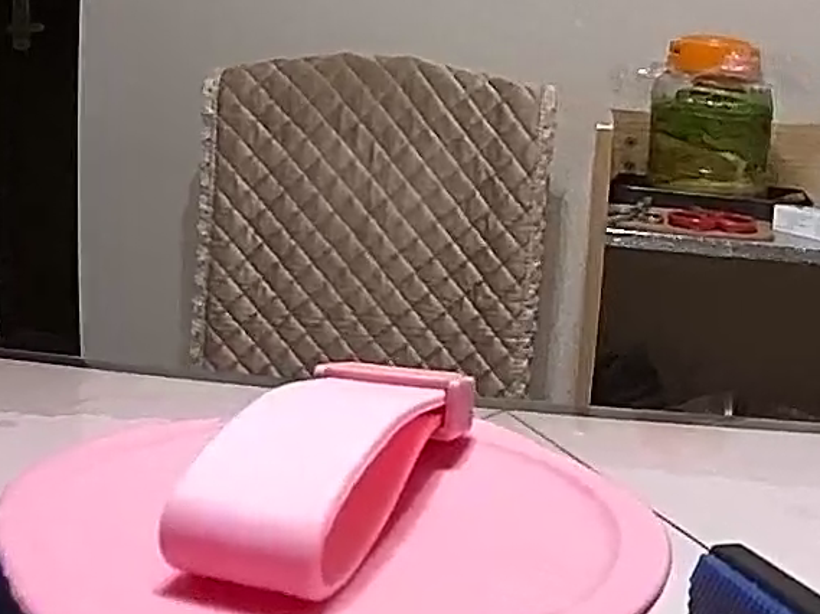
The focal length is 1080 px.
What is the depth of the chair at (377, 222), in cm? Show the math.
Real span ≈ 44.0 cm
Edge pixels: (192, 204), (546, 239)
Apparent span = √((546 − 192)² + (239 − 204)²) = 356 px
Depth = focal length × real span / apparent span = 1080 × 44.0 / 356 = 133.5 cm
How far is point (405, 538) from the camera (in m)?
0.134
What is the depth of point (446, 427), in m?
0.154
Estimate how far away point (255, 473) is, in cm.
12.5
